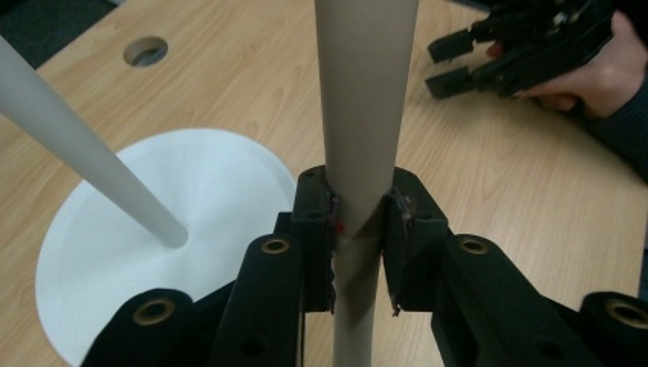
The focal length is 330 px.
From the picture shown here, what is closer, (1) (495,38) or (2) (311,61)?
(1) (495,38)

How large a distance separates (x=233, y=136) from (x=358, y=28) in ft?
0.85

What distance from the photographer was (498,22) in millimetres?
295

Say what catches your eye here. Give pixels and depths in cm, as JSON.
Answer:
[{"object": "pale handle", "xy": [366, 115], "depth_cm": 7.3}, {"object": "tall pole", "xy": [84, 153], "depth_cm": 15.3}]

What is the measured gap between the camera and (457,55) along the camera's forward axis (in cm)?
33.3

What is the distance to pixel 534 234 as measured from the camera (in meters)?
0.27

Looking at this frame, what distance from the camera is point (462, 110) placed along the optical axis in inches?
13.09

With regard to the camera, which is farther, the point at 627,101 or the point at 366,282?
the point at 627,101

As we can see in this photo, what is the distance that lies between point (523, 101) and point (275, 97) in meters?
0.25

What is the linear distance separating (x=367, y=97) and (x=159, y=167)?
0.27 metres

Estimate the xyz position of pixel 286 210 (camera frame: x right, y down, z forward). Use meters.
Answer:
(-0.031, 0.021, 0.271)

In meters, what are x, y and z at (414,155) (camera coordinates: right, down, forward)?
(0.084, -0.027, 0.308)

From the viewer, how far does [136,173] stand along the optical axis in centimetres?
28.8

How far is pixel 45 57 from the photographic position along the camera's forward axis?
4.158 feet

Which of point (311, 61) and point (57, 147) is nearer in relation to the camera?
point (57, 147)

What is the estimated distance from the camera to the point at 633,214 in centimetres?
28.0

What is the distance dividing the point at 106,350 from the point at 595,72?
344mm

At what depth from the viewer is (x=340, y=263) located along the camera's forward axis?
0.10 m
